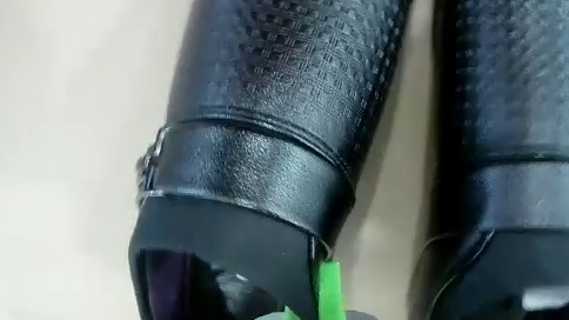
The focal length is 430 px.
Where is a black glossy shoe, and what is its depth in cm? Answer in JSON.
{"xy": [250, 167], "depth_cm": 11.3}
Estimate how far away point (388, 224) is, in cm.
21.7
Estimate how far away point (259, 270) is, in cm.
11.1
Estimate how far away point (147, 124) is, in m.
0.209
